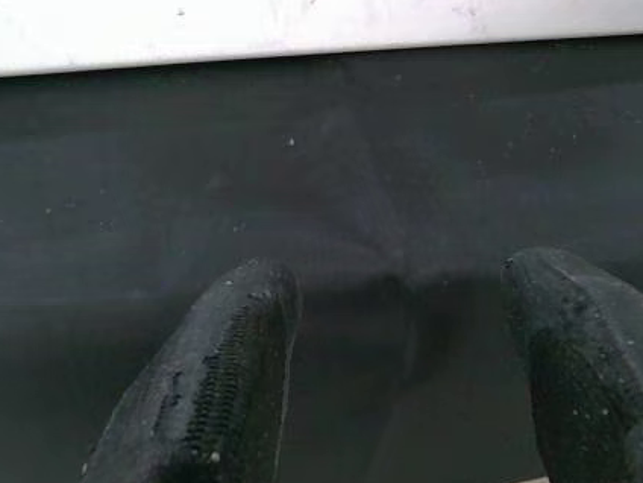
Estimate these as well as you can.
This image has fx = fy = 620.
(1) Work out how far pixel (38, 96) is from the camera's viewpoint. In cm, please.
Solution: 16.1
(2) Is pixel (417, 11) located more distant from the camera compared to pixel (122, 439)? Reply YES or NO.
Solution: YES
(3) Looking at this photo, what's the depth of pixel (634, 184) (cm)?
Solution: 15.8
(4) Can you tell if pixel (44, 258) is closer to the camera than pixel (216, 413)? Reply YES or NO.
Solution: NO
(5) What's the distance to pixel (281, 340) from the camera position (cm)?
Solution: 8.8
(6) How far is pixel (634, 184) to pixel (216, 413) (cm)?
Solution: 13.5
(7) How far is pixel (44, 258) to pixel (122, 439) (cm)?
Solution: 7.9
